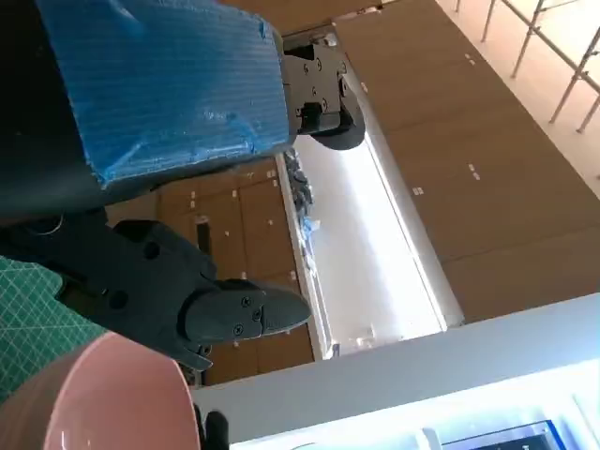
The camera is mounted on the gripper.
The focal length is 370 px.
### How far away does pixel [282, 236] sit from the point where this was shot? No need to be exact. Write numbers in words.
one hundred ninety-two centimetres

### For this image, determine the depth of pixel [486, 298]. No need to be exact. Write numbers in words.
one hundred sixty centimetres

### Depth reading at pixel [277, 352]? No need to be exact. Write numbers in words.
one hundred sixty centimetres

